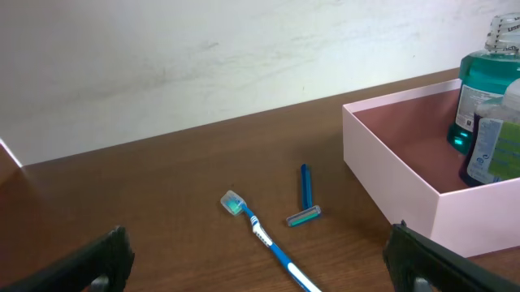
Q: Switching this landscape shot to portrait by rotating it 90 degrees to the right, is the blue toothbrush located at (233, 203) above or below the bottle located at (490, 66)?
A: Above.
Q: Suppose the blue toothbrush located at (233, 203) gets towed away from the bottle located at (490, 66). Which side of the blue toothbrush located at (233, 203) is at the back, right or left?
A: Right.
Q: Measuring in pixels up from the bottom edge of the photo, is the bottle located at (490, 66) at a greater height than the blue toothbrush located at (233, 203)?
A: Yes.
